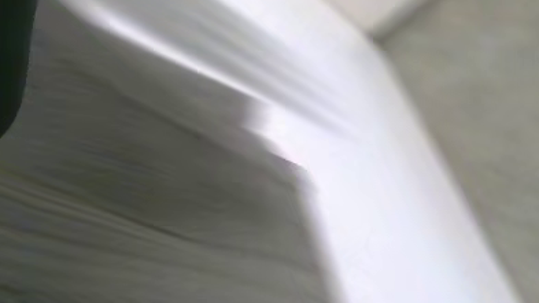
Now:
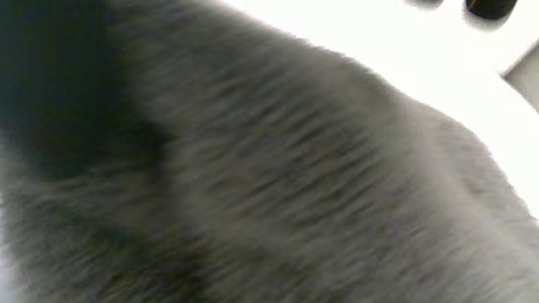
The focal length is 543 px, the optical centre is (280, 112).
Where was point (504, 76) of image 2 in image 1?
[372, 37]
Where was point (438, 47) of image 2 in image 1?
out of view
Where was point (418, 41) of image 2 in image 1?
out of view
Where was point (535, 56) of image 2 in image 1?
[403, 23]
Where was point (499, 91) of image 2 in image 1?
[363, 51]
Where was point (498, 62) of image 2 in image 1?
[368, 23]
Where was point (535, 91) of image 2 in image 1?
[397, 56]
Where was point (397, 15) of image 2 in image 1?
out of view
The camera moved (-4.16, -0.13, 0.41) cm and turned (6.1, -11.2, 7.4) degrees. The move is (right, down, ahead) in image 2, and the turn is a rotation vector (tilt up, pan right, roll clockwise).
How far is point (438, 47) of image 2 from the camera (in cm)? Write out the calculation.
In image 1: out of view, so can't triangulate
Depth ≈ 72.1 cm
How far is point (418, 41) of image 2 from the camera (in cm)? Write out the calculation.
In image 1: out of view, so can't triangulate
Depth ≈ 68.9 cm
